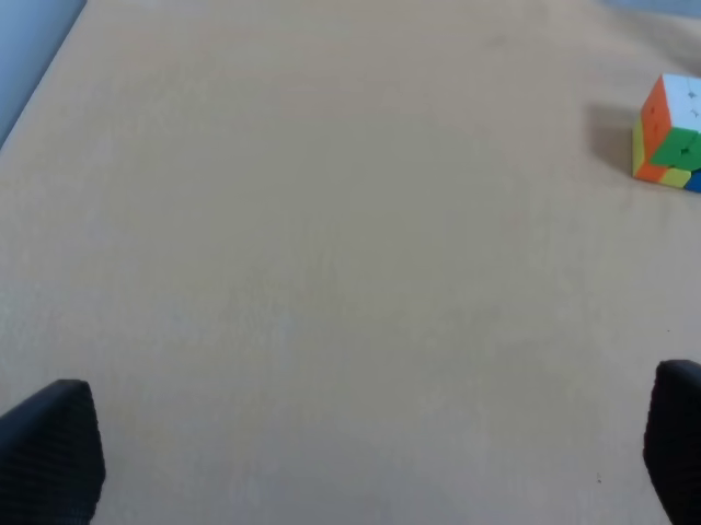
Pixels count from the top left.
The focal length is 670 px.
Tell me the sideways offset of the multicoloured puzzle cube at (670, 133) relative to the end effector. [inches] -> 8.3 inches right
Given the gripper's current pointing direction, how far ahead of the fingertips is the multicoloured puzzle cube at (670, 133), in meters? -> 0.342 meters
